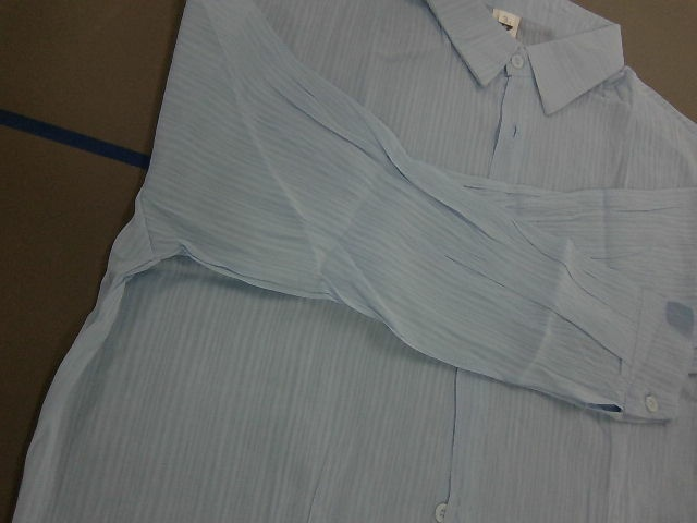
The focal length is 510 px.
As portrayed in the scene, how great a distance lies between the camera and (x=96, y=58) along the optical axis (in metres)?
0.341

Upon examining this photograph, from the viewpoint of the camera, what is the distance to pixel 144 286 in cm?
32.1

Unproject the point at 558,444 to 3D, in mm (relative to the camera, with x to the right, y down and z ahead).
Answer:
(157, 135, 380)

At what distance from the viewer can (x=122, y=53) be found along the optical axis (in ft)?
1.136

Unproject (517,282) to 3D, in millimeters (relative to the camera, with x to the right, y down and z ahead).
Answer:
(131, 14, 393)

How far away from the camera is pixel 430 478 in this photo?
1.144ft

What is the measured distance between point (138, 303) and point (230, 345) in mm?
63

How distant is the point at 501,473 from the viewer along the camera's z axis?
0.364 m

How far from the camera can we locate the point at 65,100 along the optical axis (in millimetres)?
330

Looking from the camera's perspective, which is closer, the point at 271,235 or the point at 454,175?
the point at 271,235

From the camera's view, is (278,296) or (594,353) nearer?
(278,296)

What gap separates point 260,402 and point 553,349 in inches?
8.86

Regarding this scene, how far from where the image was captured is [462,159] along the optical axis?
0.405m

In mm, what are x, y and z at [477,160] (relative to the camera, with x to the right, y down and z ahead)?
(104, -84, 409)

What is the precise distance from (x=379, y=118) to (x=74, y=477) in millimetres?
315

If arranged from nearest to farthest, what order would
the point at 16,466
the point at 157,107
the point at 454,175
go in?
the point at 16,466 < the point at 157,107 < the point at 454,175

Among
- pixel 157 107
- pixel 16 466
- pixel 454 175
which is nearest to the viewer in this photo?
pixel 16 466

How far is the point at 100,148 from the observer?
1.086 ft

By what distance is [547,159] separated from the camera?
1.404ft

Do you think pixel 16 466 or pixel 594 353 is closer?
pixel 16 466

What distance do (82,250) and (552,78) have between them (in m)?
0.399

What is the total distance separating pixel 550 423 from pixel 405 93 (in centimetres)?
27.8

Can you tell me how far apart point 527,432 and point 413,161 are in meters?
0.220
